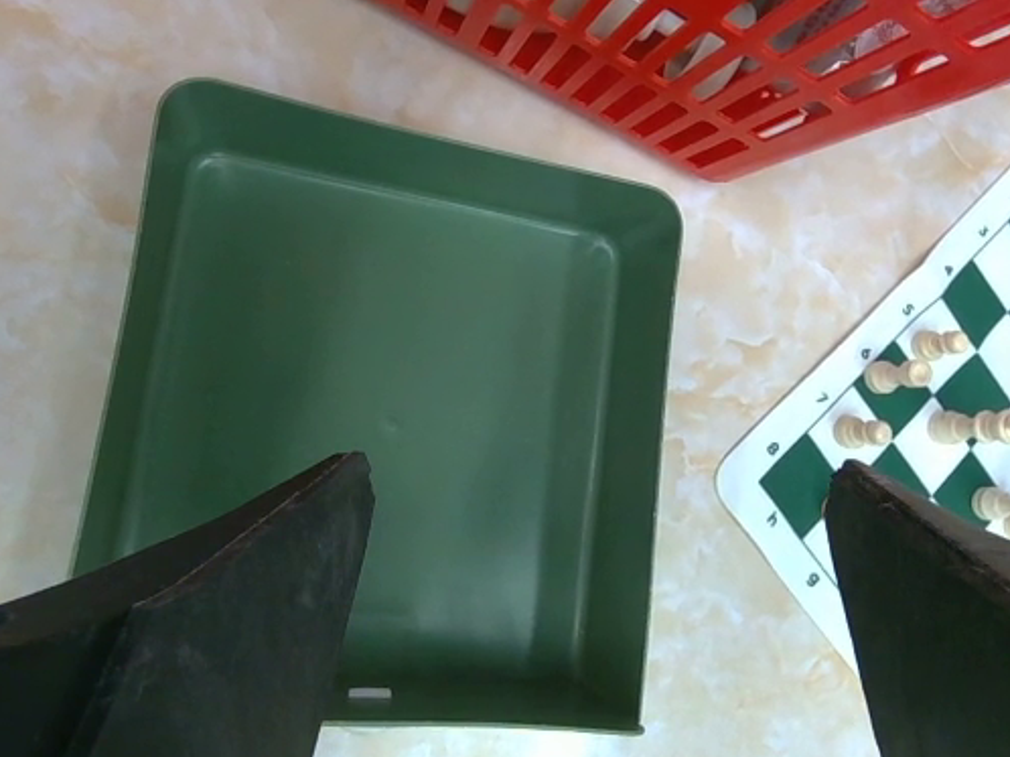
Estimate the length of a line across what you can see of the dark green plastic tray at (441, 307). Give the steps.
Physical size ≈ 20.1 cm
Opposite edges: (342, 719), (449, 142)
Size in the image = √((449 - 342)² + (719 - 142)²) = 587 px
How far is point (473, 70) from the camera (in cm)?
34.2
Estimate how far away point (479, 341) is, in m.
0.332
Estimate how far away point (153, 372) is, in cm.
28.6
